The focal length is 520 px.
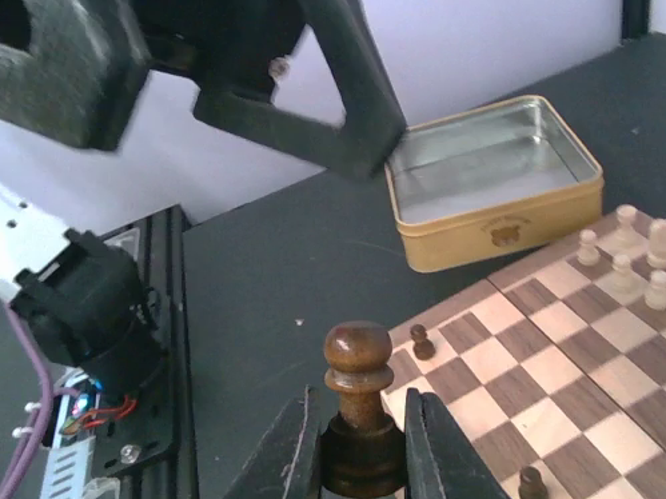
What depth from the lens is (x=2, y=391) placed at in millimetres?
546

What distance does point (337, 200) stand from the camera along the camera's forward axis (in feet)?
2.073

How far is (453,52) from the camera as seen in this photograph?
728 millimetres

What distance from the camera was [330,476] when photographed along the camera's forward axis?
9.2cm

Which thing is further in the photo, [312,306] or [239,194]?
[239,194]

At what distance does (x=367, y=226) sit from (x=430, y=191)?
84 mm

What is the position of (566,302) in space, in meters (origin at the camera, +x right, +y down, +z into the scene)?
(0.173, 0.039, 0.381)

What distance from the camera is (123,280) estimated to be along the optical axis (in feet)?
1.380

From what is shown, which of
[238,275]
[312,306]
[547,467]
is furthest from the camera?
[238,275]

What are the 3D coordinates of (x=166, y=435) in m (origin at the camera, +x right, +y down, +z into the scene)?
(-0.133, 0.149, 0.422)

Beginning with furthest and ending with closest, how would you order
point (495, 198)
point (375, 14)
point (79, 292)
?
point (375, 14)
point (495, 198)
point (79, 292)

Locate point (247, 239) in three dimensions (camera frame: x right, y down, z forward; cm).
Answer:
(-10.1, -1.2, 62.6)

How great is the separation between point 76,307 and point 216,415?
14.1cm

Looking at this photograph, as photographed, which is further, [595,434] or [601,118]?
[601,118]

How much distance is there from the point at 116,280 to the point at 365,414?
14.55 inches

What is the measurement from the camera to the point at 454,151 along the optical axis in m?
0.608

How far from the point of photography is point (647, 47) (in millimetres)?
688

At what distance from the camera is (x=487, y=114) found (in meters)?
0.581

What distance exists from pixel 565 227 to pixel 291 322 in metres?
0.262

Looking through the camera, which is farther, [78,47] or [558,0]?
[558,0]

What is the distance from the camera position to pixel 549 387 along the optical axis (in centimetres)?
33.4

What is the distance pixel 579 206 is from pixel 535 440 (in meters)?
0.219

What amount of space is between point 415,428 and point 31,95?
0.078 meters
